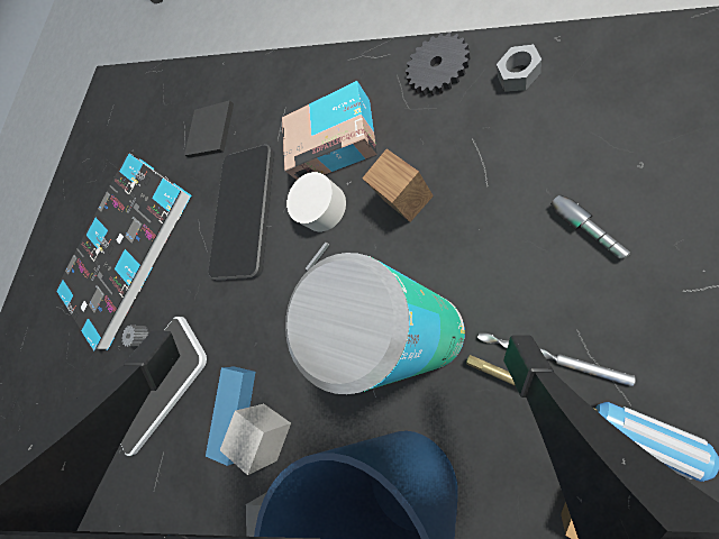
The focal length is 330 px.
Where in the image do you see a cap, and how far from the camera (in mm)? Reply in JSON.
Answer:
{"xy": [316, 202], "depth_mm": 276}

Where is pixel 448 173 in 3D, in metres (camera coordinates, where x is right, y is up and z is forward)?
(0.070, 0.075, 0.255)

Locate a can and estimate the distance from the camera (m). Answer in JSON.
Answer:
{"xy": [367, 326], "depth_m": 0.115}

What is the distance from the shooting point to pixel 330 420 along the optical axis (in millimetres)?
258

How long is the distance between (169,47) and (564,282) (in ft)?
8.459

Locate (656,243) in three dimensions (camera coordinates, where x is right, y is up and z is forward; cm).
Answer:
(17.3, 1.5, 19.1)

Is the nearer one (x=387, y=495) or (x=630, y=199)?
(x=630, y=199)

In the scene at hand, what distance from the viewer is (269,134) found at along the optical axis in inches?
13.96

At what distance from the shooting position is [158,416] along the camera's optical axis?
33.2 centimetres

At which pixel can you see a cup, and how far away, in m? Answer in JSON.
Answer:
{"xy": [361, 498], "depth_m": 0.217}

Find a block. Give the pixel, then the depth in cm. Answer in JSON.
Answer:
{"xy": [399, 184], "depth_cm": 22.5}

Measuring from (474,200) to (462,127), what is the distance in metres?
0.063

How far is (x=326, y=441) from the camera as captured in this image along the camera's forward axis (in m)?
0.256

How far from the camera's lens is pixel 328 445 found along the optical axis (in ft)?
0.836

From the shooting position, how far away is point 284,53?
1.212 feet

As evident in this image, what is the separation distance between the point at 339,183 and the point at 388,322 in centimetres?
21.3

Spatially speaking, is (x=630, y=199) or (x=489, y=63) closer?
(x=630, y=199)

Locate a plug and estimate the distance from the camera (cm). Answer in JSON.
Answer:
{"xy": [584, 222], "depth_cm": 20.1}

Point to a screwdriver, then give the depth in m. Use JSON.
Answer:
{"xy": [646, 434], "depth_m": 0.162}

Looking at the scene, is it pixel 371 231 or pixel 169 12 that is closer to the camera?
pixel 371 231

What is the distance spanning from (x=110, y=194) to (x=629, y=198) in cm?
56.5

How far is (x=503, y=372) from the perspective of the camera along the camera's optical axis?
0.201 metres

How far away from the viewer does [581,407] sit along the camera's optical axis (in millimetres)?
79
